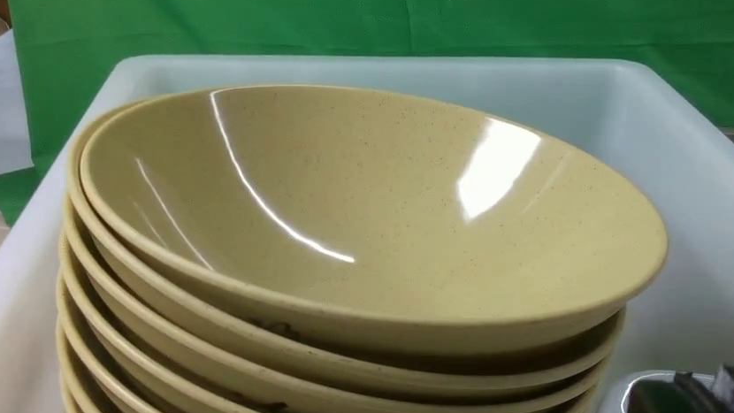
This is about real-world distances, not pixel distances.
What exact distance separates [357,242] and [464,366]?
16.2 cm

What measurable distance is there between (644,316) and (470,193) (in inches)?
8.56

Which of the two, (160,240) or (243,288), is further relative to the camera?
(160,240)

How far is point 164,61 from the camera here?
0.611m

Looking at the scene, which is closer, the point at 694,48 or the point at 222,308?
the point at 222,308

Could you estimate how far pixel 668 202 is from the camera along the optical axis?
53.2cm

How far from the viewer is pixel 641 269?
27.7 cm

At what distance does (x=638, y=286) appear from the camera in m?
0.262

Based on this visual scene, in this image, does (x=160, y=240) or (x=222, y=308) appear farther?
(x=160, y=240)

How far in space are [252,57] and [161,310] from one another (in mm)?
417

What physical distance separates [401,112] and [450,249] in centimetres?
7.8

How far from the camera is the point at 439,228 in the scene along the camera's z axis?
1.289 feet

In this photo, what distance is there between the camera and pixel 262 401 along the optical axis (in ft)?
0.788

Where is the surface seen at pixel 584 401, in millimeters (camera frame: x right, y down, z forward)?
(80, 72, 289)

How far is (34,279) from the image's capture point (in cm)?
35.4

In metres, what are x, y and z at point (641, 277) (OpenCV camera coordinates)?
(0.093, 0.024, 0.267)

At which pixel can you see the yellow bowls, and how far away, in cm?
[358,209], 40.2 cm

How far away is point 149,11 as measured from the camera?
0.645m
